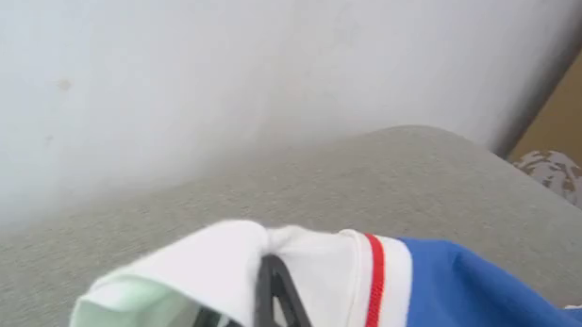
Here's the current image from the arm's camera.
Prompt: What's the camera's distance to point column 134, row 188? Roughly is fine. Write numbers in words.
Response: Forty-seven centimetres.

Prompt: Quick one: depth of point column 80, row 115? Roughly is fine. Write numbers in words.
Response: Thirty-eight centimetres.

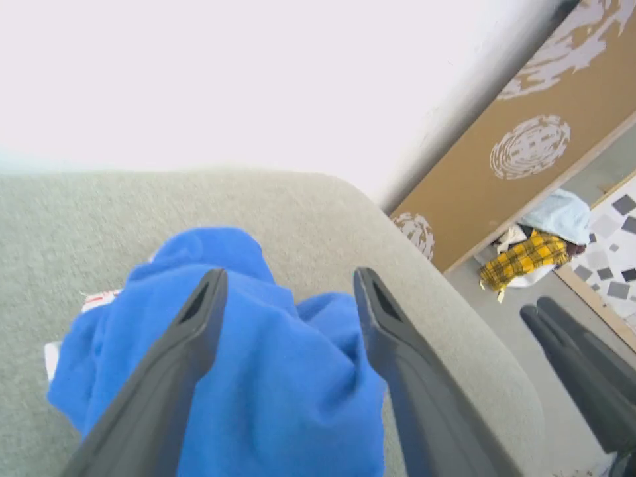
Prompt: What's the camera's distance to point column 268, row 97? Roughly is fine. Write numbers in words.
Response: Forty-nine centimetres.

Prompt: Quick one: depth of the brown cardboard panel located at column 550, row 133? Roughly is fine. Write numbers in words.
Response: Seventy-five centimetres.

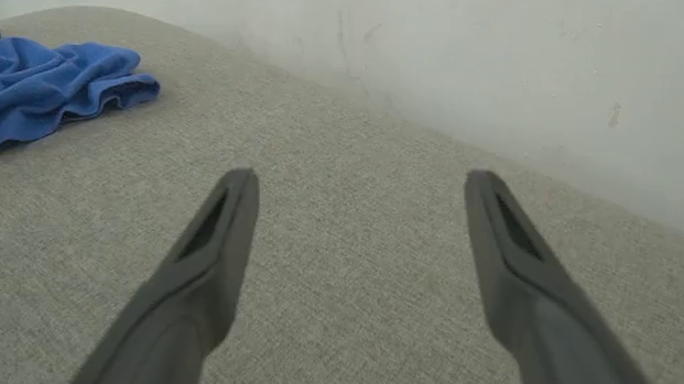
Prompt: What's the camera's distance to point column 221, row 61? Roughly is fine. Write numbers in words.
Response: Forty-four centimetres.

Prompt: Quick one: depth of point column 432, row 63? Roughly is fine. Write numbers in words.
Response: Forty-seven centimetres.

